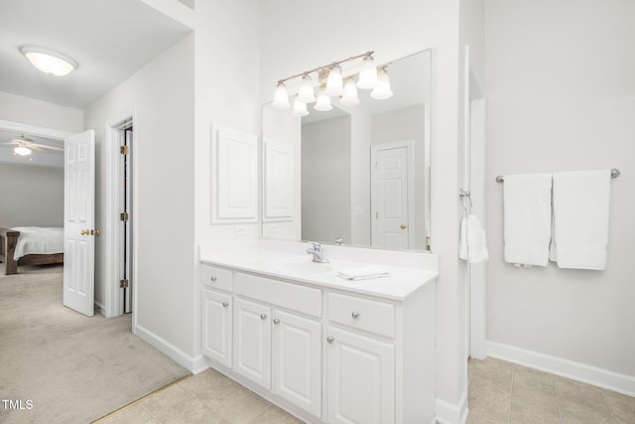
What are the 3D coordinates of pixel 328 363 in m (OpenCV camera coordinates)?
(0.06, 0.75, 1.45)

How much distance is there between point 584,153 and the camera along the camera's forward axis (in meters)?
2.02

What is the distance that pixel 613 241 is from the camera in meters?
1.94

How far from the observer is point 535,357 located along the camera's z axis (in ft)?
7.24

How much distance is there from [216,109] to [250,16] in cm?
97

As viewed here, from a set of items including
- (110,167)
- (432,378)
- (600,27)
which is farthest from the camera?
(110,167)

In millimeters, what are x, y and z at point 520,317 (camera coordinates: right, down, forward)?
(1569, 813, 2279)

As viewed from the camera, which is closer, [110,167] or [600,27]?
[600,27]

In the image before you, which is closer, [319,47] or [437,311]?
[437,311]

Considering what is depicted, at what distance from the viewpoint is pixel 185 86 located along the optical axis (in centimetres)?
224

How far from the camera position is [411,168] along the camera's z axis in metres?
1.80

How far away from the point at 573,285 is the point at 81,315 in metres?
4.67

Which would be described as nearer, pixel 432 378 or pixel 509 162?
pixel 432 378

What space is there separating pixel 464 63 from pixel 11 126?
177 inches

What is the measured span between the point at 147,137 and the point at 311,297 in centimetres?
217

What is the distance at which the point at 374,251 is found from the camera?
1906 mm

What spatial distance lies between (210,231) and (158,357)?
3.70ft

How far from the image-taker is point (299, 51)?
2.34 m

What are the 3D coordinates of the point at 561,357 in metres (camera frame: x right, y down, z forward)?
(1.75, 1.05, 2.12)

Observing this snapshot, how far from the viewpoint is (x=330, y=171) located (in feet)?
7.15

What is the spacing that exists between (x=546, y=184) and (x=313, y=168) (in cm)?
168

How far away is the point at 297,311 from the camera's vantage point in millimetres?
1588

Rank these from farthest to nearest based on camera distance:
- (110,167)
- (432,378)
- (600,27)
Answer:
(110,167), (600,27), (432,378)
